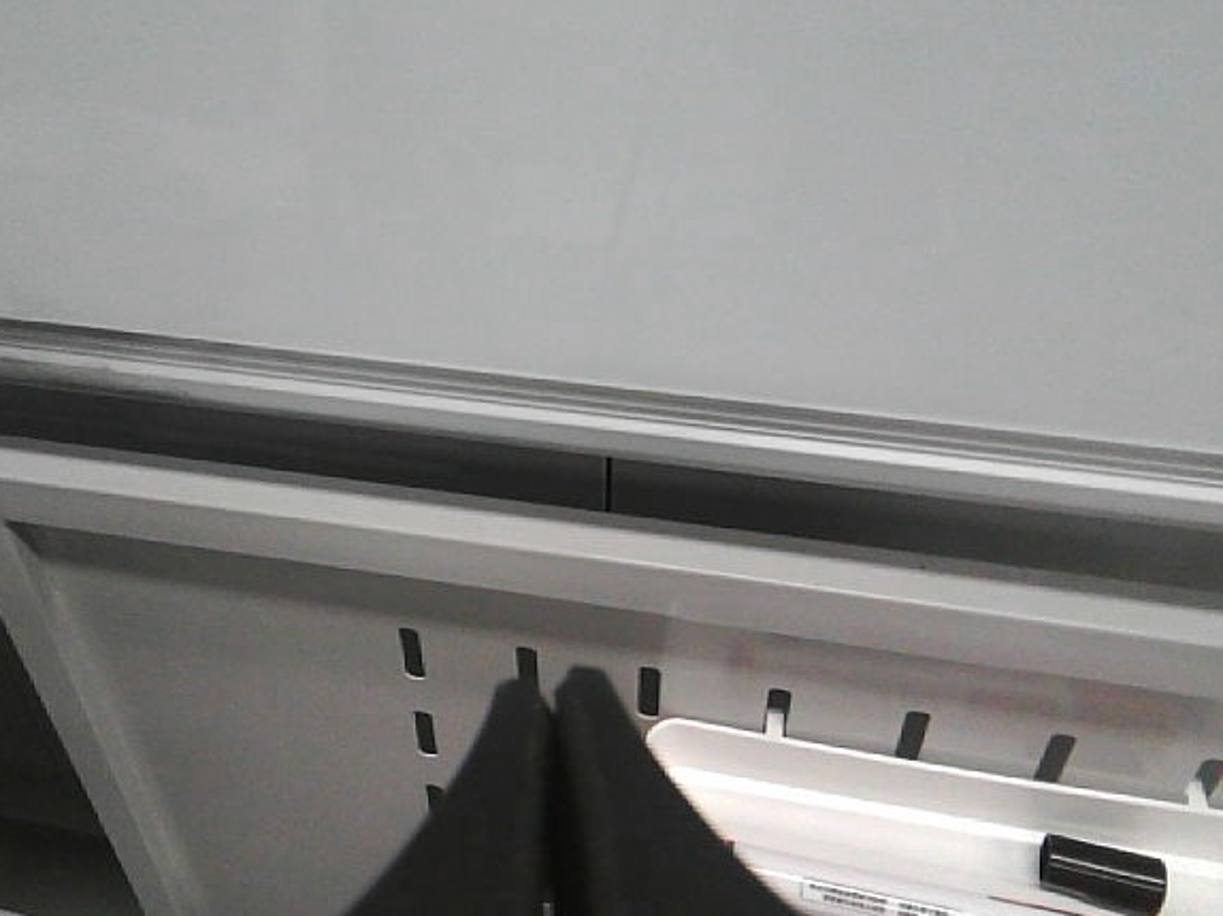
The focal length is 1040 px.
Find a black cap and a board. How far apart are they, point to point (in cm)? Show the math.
Black cap: pixel (1102, 872), depth ~ 31.6 cm
Board: pixel (574, 175), depth ~ 24.3 cm
Offset in the image plane ~ 24.7 cm
Depth offset = 31.6 - 24.3 = 7.3 cm
Straight-line distance = sqrt(offset in the image plane**2 + depth offset**2) = sqrt(24.7**2 + 7.3**2) = 25.8 cm
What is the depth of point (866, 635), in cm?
30.2
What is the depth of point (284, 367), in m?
0.296
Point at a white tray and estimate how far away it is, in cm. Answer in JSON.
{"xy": [829, 782], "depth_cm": 34.6}
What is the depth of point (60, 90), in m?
0.257
